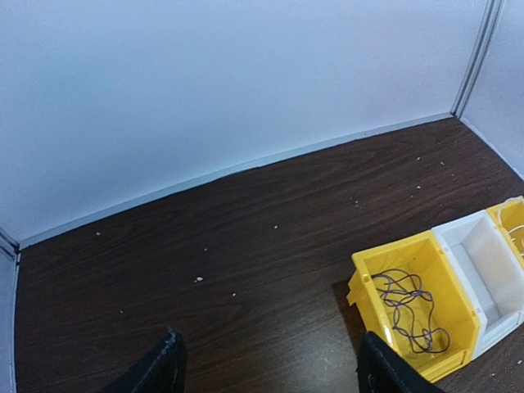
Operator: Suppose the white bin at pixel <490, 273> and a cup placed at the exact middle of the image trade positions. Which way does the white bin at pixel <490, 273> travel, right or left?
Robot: left
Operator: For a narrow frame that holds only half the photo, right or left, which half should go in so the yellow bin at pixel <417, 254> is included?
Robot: right
